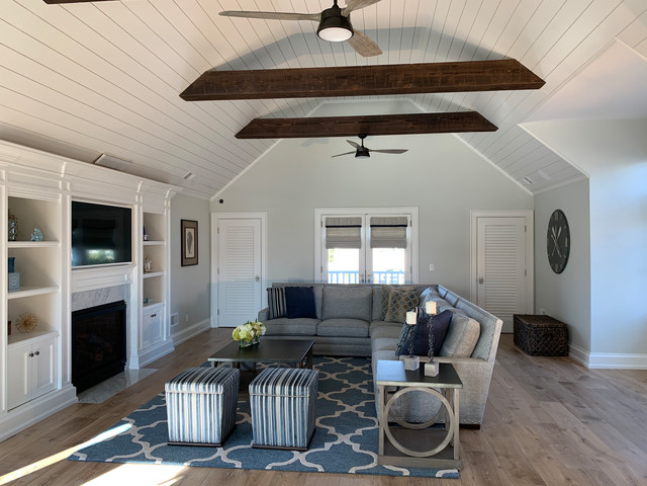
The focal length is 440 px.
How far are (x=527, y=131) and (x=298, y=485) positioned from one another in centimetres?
442

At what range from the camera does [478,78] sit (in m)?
3.90

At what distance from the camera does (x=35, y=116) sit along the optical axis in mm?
3381

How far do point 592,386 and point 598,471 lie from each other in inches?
76.8

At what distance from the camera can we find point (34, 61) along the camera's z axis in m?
2.89

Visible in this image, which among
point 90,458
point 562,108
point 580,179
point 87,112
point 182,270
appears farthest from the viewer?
point 182,270

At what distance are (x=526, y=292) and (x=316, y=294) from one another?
11.4 ft

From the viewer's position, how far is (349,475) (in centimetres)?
283

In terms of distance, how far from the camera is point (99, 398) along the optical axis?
4266mm

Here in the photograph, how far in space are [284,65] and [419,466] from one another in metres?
4.16

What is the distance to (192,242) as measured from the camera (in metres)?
7.07

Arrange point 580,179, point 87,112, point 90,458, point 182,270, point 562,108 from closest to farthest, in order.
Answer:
point 90,458 → point 87,112 → point 562,108 → point 580,179 → point 182,270

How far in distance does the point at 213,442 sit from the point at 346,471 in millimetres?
1006

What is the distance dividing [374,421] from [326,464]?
81 cm

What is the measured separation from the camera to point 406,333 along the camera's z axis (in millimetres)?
3742

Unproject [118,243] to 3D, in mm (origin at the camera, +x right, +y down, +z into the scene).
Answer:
(-2343, 6, 5000)

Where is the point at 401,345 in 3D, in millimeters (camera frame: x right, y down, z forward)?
(671, 879, 3742)

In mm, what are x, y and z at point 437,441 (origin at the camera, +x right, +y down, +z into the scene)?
(837, 1461, 3213)

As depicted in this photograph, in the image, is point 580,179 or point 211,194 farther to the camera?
point 211,194

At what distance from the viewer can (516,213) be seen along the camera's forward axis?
23.2 ft

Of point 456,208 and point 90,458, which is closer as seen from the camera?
point 90,458

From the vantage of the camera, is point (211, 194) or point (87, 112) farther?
point (211, 194)

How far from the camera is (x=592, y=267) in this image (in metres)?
5.13
